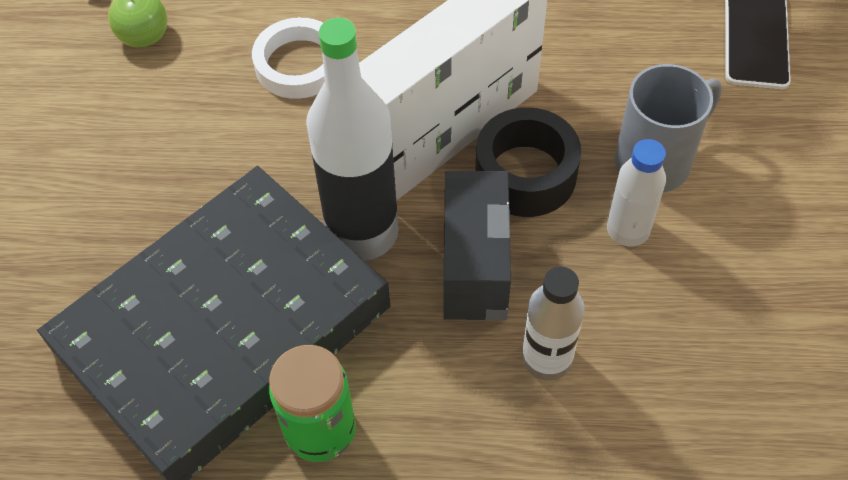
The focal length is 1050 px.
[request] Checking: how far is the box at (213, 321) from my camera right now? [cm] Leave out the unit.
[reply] 99.9
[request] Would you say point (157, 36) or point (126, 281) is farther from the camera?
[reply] point (157, 36)
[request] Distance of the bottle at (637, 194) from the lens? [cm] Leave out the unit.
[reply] 101.5
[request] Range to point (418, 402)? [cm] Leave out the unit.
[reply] 100.6
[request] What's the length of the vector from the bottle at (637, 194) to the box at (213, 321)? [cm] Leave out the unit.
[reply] 42.4
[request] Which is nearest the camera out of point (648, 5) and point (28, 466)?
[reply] point (28, 466)
